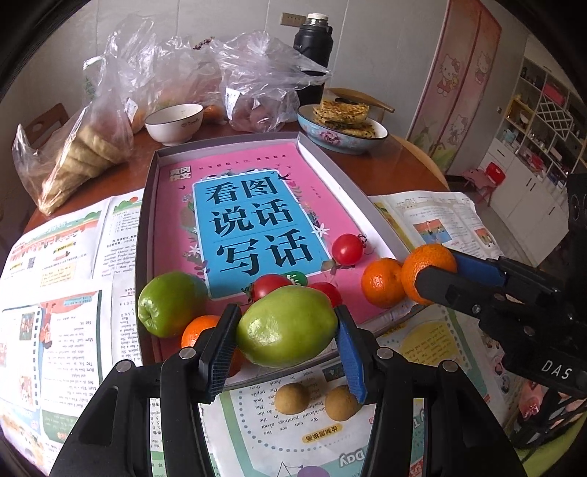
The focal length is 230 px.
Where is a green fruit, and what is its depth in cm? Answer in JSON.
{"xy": [292, 323], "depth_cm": 9.4}
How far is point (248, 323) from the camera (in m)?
0.098
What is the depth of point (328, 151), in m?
0.377
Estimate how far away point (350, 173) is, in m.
0.338
